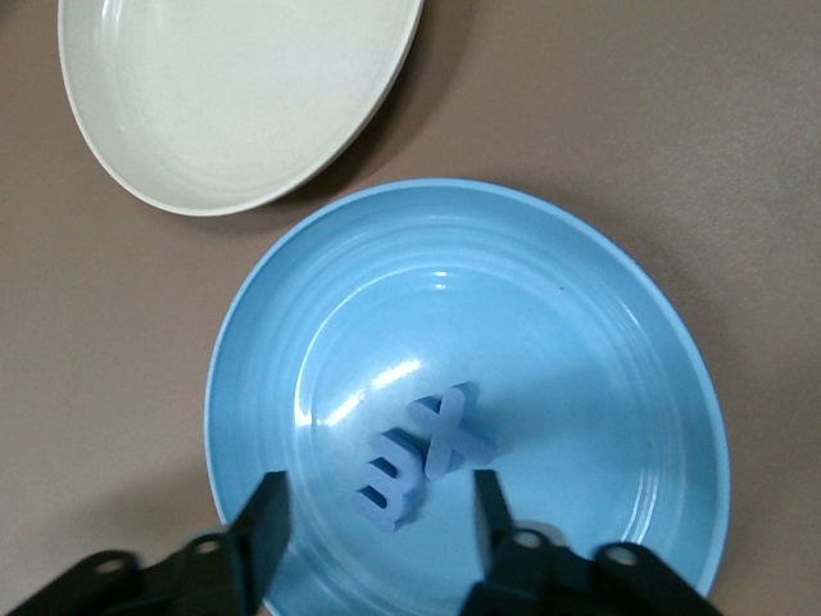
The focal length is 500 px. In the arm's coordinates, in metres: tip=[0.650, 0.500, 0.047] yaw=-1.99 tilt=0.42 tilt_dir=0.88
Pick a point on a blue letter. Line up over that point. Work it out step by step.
Blue letter: at (391, 481)
Going straight down, the gripper lands at: (417, 462)
Offset right in the image: about -0.011 m
Offset up in the image: about -0.009 m
Image right, in the arm's axes = (cos(yaw), sin(yaw)) = (cos(-1.99), sin(-1.99)) = (-0.407, -0.913)
Image up, in the arm's axes = (-sin(yaw), cos(yaw)) = (0.913, -0.407)
Move = offset right * image right + offset up * image up = -0.011 * (-0.407, -0.913) + (-0.009) * (0.913, -0.407) = (-0.004, 0.014) m
Goal = tip + move = (0.650, 0.500) + (-0.004, 0.014) = (0.646, 0.514) m
Length of the move = sqrt((-0.004)^2 + 0.014^2) = 0.015 m
Lined up before the move (within 0.02 m)? 0.015 < 0.02, so yes
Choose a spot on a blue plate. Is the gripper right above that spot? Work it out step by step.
Blue plate: at (566, 321)
Going straight down, the gripper lands at: (417, 462)
Offset right in the image: about 0.057 m
Offset up in the image: about 0.055 m
Image right, in the arm's axes = (cos(yaw), sin(yaw)) = (cos(-1.99), sin(-1.99)) = (-0.407, -0.913)
Image up, in the arm's axes = (-sin(yaw), cos(yaw)) = (0.913, -0.407)
Move = offset right * image right + offset up * image up = 0.057 * (-0.407, -0.913) + 0.055 * (0.913, -0.407) = (0.027, -0.074) m
Goal = tip + move = (0.650, 0.500) + (0.027, -0.074) = (0.677, 0.426) m
Length of the move = sqrt(0.027^2 + (-0.074)^2) = 0.079 m
Lined up (within 0.02 m)? 0.079 >= 0.02, so no
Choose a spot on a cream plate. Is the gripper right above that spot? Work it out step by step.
Cream plate: at (231, 91)
Going straight down, the gripper lands at: (417, 462)
Offset right in the image: about -0.092 m
Offset up in the image: about 0.163 m
Image right, in the arm's axes = (cos(yaw), sin(yaw)) = (cos(-1.99), sin(-1.99)) = (-0.407, -0.913)
Image up, in the arm's axes = (-sin(yaw), cos(yaw)) = (0.913, -0.407)
Move = offset right * image right + offset up * image up = -0.092 * (-0.407, -0.913) + 0.163 * (0.913, -0.407) = (0.186, 0.018) m
Goal = tip + move = (0.650, 0.500) + (0.186, 0.018) = (0.836, 0.518) m
Length of the move = sqrt(0.186^2 + 0.018^2) = 0.187 m
Lined up (within 0.02 m)? 0.187 >= 0.02, so no
